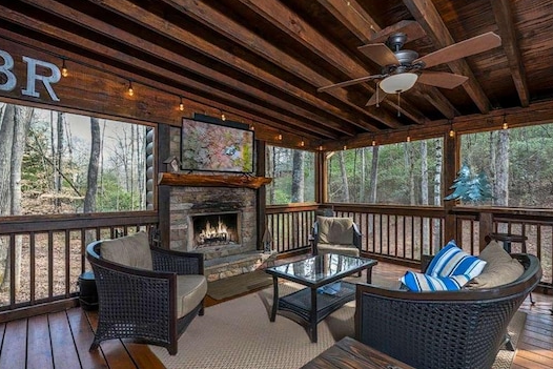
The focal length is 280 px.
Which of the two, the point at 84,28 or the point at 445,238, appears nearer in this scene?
the point at 84,28

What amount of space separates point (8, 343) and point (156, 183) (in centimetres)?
220

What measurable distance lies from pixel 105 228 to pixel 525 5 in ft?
15.4

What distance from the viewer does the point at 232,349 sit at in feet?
7.93

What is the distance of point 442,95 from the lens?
3.88 m

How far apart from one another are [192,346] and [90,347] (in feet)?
2.71

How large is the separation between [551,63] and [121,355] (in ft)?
16.6

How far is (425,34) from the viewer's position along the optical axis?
2.39 metres

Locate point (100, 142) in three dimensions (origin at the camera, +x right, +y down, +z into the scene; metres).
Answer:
(-2.33, -0.55, 3.81)

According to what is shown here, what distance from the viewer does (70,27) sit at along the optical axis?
2.76 m

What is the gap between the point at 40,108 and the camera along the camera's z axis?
10.6ft

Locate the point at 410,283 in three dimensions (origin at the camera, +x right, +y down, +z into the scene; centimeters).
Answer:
(81, 60, 171)

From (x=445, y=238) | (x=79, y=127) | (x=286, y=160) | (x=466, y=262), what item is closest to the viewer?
(x=466, y=262)

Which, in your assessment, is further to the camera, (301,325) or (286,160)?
(286,160)

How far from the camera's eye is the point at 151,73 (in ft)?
11.9

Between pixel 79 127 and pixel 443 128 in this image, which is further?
pixel 443 128

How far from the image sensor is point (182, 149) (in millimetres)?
4298

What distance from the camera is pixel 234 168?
16.1 feet

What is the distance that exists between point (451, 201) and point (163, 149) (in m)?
4.60

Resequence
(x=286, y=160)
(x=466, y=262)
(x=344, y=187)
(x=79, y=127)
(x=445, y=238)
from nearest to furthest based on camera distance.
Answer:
(x=466, y=262), (x=79, y=127), (x=445, y=238), (x=286, y=160), (x=344, y=187)

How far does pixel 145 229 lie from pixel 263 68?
2.66 metres

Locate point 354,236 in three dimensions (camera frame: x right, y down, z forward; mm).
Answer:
(1269, 835, 4569)

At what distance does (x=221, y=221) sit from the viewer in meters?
5.00
